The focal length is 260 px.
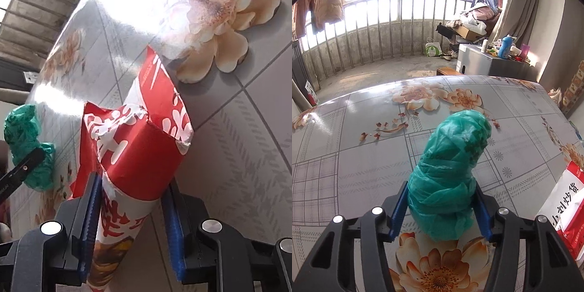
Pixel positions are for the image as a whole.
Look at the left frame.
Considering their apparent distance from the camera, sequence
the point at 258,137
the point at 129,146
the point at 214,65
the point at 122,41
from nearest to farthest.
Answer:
the point at 129,146, the point at 258,137, the point at 214,65, the point at 122,41

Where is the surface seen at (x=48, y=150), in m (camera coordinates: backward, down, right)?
(-0.332, 0.008, -0.132)

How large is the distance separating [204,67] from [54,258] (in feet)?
0.471

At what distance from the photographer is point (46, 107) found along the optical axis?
409mm

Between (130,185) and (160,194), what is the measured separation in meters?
0.013

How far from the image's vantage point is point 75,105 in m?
0.316

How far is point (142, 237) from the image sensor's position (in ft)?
0.597

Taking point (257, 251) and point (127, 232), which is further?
point (127, 232)

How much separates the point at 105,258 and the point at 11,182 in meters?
0.189

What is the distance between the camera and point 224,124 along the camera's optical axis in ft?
0.473

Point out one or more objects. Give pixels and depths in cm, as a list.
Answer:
- green bag (20,130): 30.0 cm

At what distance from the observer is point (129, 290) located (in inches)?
7.14

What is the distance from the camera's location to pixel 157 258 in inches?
6.57

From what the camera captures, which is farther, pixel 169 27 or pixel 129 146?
pixel 169 27

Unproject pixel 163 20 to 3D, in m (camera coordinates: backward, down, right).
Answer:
(-0.202, -0.108, 0.016)

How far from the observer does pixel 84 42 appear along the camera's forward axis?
13.00 inches

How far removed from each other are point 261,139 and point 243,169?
0.72 inches

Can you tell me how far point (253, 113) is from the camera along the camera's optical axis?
5.13 inches
